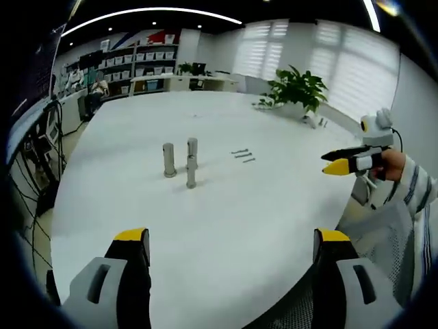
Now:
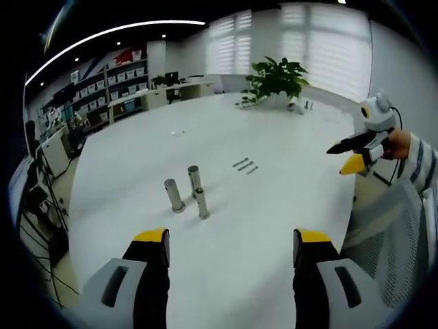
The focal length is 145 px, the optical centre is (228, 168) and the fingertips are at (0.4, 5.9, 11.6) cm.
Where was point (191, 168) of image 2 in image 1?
[191, 140]
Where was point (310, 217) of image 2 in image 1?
[297, 215]
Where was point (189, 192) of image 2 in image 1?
[184, 163]
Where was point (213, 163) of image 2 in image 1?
[214, 145]
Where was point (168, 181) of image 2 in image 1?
[166, 144]
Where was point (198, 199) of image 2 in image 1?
[188, 164]
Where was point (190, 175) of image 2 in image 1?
[189, 145]
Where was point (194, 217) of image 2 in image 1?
[181, 184]
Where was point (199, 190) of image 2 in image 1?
[191, 157]
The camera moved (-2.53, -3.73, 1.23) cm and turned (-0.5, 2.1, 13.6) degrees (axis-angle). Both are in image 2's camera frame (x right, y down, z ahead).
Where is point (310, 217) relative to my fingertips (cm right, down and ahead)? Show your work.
Match in image 1: (297, 215)
Lens distortion: too large to triangulate
Depth ~ 23.5 cm
Right of the camera ~ 15.6 cm
Down from the camera ~ 9.4 cm
Offset = (right, down, depth) - fingertips = (15.6, 9.4, 23.5) - (0.4, 5.9, 11.6) = (15.2, 3.5, 11.9) cm
If I closed now, would that point be between the fingertips? no
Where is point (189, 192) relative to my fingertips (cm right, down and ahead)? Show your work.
Match in image 1: (184, 163)
Lens distortion: small
Without the rotation = (184, 163) rotated by (0.5, -2.1, -13.6) degrees = (178, 173)
Parallax in y = 173 - 192 = -19 px
Pixels from centre = 173 - 168 = 5 px
Depth = (focal length * move down - pixels from centre * move ahead) / parallax = (145 * (-3.73) - 5 * 1.23) / (-19) = (-540.85 - 6.15) / (-19) = -547 / (-19) = 28.8 cm
Right of the camera ~ -7.9 cm
Down from the camera ~ 5.1 cm
Offset = (right, down, depth) - fingertips = (-7.9, 5.1, 28.8) - (0.4, 5.9, 11.6) = (-8.3, -0.8, 17.2) cm
If I closed now, would that point be between the fingertips? no
